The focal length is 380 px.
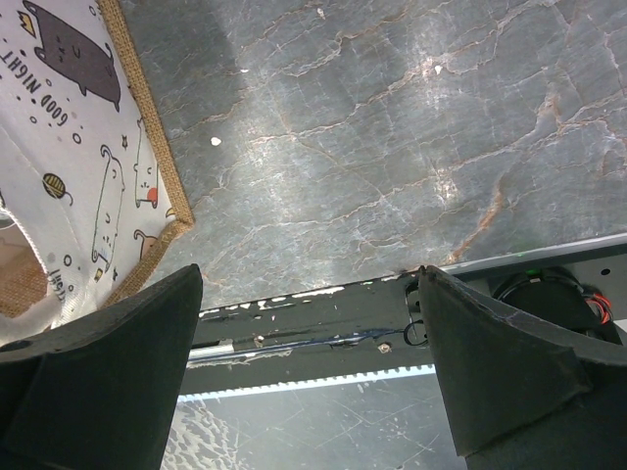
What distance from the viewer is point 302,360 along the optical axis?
0.391m

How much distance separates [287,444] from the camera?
0.480 meters

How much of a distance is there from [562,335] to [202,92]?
0.824 feet

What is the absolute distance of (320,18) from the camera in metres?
0.228

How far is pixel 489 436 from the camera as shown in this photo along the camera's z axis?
0.091 meters

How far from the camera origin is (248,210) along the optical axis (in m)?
0.306

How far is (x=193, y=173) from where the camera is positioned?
0.294 meters

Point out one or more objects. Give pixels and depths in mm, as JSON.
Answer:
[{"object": "tan printed canvas bag", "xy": [59, 146], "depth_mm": 181}]

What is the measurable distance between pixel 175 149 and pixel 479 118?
0.705 ft

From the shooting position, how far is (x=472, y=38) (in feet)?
0.739

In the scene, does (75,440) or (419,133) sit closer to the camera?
(75,440)

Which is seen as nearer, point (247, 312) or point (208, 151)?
point (208, 151)

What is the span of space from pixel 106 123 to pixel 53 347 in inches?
7.30

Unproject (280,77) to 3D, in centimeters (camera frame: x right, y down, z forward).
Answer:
(-2.1, -10.4, 24.9)

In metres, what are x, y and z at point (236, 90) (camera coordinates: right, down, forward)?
(-0.052, -0.098, 0.257)

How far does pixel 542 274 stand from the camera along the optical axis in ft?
0.963

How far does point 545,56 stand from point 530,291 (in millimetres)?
163

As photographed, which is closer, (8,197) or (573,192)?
(8,197)
